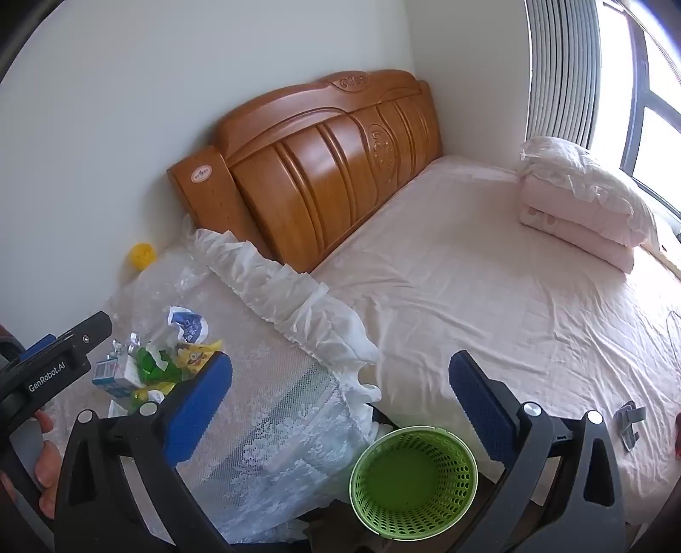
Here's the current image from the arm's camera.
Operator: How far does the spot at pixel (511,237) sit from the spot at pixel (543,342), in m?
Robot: The distance is about 0.471 meters.
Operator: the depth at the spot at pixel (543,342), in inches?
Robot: It's 22.3 inches away.
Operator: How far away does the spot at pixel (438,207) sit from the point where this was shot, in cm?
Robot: The spot at pixel (438,207) sits about 105.3 centimeters away.
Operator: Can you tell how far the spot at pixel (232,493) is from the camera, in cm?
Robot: Approximately 24.4 centimeters.
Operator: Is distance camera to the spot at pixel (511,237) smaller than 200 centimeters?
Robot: yep
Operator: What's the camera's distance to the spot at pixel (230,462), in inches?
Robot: 9.6 inches from the camera.
